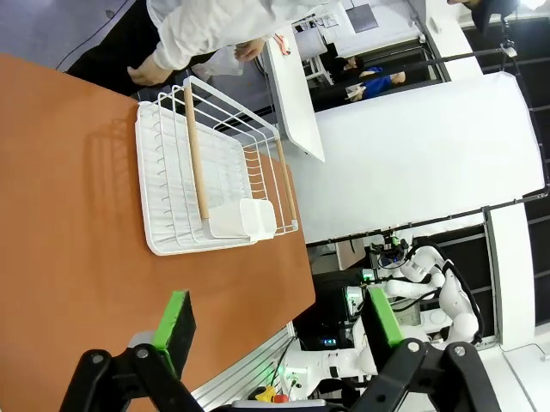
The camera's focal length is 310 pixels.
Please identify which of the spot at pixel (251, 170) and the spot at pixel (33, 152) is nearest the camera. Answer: the spot at pixel (33, 152)
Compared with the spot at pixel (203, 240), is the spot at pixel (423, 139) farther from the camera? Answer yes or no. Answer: yes
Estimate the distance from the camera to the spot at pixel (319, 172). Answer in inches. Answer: around 74.6 in
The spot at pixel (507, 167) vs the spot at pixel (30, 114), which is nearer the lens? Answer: the spot at pixel (30, 114)
